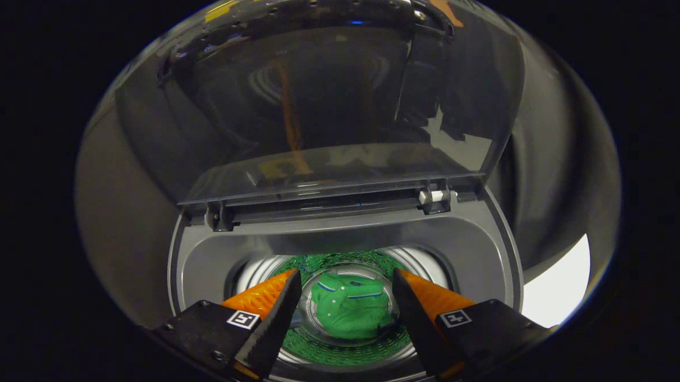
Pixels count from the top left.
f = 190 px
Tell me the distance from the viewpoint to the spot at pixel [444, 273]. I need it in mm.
Depth: 192 millimeters.
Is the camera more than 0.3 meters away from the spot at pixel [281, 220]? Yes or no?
No.
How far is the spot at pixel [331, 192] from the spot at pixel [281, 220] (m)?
Just about 0.059 meters.
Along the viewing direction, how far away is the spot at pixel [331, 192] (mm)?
It's roughly 165 millimeters from the lens.
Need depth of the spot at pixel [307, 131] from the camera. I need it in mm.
122 millimeters from the camera.
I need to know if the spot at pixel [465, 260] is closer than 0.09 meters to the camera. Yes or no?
No.
